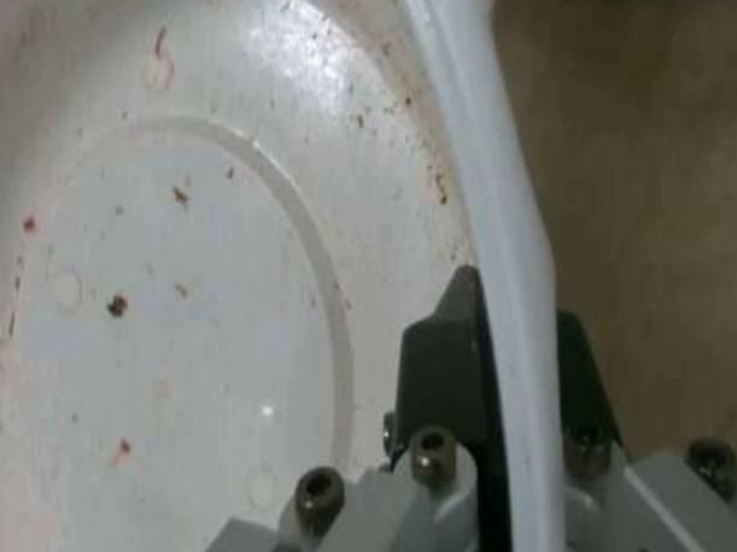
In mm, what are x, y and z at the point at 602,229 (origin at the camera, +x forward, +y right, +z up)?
(655, 273, 40)

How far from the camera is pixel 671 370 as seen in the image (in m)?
0.616

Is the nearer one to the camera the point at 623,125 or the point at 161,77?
the point at 161,77

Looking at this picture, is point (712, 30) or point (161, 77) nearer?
point (161, 77)

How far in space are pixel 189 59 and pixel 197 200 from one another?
3.3cm

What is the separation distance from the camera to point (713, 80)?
586mm

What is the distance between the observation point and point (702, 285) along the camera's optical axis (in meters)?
0.594

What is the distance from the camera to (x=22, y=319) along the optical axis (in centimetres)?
20.5

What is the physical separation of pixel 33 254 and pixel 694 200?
609 mm

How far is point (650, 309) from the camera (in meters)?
0.626

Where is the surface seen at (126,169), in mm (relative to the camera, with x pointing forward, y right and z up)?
(197, -77, 26)

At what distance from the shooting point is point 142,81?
19.3cm

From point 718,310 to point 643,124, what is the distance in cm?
17.2

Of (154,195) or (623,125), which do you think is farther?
(623,125)

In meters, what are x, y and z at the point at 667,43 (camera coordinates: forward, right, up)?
(0.609, 0.330, 0.192)

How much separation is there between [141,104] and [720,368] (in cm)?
60.4

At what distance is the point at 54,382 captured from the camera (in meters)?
0.204

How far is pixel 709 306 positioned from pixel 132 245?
59.0 cm

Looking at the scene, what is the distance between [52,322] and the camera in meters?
0.204

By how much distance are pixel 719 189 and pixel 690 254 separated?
0.195 feet

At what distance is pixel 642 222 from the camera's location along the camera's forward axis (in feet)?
2.068
